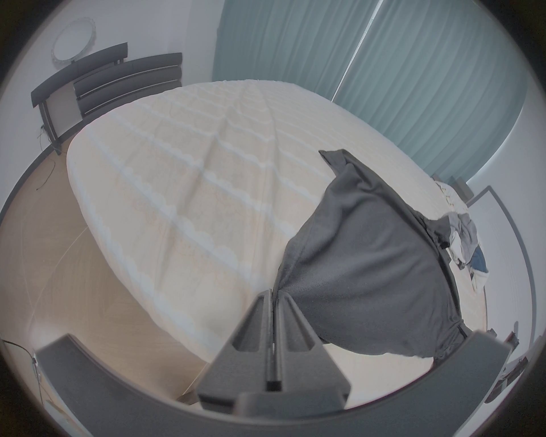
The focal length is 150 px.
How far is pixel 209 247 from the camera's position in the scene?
143 millimetres

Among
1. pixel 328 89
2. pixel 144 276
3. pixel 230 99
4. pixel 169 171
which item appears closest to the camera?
pixel 144 276

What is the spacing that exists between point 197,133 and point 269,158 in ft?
0.48

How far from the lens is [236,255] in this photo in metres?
0.15

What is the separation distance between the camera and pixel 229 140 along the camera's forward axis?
0.24 metres

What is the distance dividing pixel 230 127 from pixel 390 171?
1.766ft

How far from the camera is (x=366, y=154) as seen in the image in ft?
1.41

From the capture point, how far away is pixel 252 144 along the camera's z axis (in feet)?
0.84

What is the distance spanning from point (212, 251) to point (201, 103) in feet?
1.31

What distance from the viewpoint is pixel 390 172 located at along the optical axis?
0.43 meters

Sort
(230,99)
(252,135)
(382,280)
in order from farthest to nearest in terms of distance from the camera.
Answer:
(230,99) → (252,135) → (382,280)

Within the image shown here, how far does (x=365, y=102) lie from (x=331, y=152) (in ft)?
4.54

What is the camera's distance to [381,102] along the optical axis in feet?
3.06

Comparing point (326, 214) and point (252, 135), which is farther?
point (252, 135)

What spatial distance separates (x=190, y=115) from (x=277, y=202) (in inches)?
11.56

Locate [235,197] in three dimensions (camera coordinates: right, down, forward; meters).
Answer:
(-0.048, -0.027, 0.185)

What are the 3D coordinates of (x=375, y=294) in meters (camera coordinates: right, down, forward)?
(0.121, 0.091, 0.140)

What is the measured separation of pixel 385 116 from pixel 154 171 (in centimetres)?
172.2

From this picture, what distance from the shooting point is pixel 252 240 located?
162mm

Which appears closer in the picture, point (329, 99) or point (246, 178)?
point (246, 178)

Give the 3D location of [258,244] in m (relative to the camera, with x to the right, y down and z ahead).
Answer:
(-0.015, 0.028, 0.157)

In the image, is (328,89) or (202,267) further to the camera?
(328,89)

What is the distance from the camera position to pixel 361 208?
0.23 m
